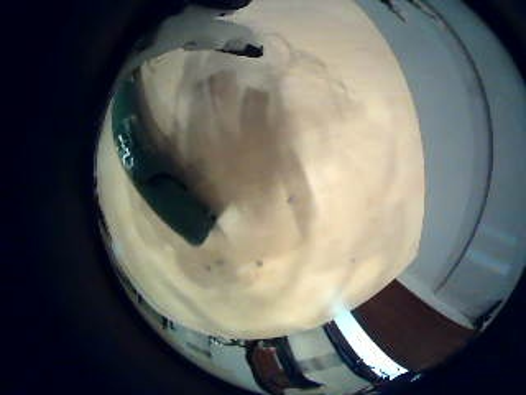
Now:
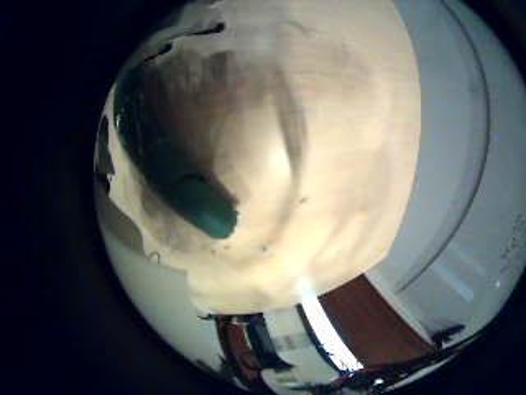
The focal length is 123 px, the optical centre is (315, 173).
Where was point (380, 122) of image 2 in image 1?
[364, 103]
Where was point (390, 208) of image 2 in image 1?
[406, 200]
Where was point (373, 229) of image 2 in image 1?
[393, 229]
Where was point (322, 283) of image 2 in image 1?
[346, 301]
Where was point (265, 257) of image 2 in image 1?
[266, 276]
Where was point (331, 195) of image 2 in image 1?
[326, 192]
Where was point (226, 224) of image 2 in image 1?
[201, 230]
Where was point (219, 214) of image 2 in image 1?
[194, 219]
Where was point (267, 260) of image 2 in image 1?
[269, 280]
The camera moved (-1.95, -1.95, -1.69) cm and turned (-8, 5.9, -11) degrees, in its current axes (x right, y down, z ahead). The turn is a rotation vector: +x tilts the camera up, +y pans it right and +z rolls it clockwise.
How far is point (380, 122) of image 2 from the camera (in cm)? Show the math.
In image 1: (364, 103)
Lens distortion: too large to triangulate
Estimated depth ≈ 11.9 cm
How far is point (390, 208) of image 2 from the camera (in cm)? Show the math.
In image 1: (406, 200)
Lens distortion: too large to triangulate
Estimated depth ≈ 18.9 cm
